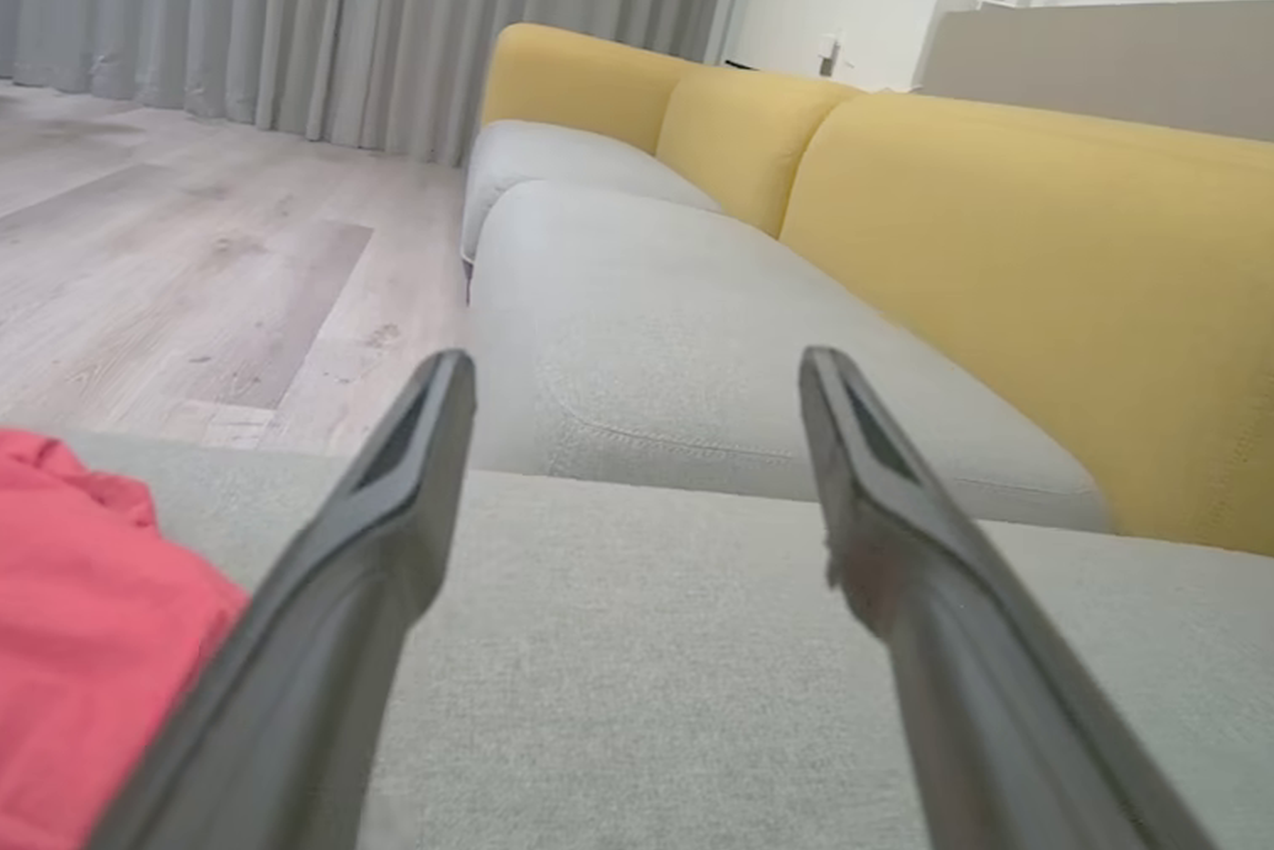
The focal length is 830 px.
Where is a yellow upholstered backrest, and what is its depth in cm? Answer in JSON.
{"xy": [1241, 304], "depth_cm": 72.8}
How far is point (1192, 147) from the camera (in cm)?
86.8
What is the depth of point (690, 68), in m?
2.83
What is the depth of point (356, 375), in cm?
138.0
